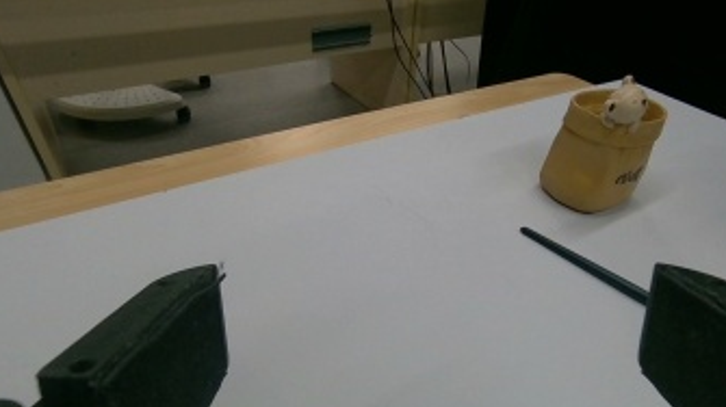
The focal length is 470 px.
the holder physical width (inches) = 2.8
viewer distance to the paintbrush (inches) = 13.0
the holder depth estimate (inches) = 13.8
